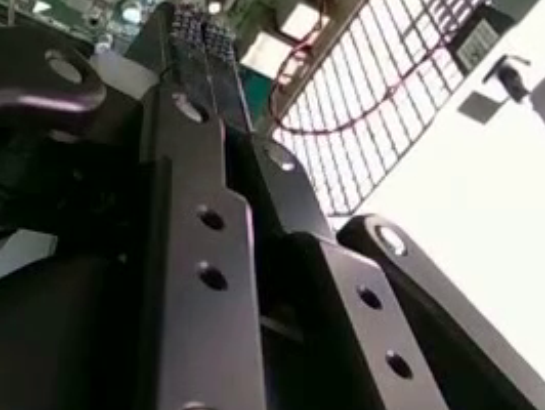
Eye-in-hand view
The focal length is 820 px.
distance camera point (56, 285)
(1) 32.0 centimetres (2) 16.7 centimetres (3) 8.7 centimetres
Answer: (3) 8.7 centimetres
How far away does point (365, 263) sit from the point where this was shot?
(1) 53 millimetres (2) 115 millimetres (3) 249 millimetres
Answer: (2) 115 millimetres
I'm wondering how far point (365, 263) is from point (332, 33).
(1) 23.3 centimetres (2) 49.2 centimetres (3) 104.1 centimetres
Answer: (1) 23.3 centimetres
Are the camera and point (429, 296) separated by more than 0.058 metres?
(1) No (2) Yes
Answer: (2) Yes
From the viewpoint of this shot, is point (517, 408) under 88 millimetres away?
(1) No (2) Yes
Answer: (1) No
